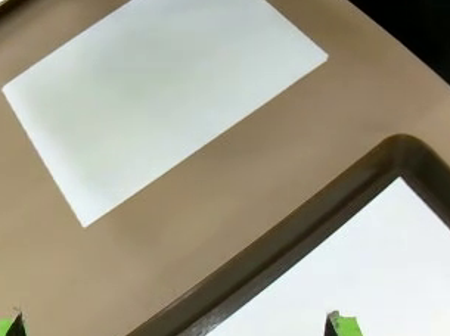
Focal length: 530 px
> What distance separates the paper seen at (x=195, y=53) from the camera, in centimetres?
55.3 centimetres
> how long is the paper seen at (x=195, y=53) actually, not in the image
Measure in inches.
11.6 inches
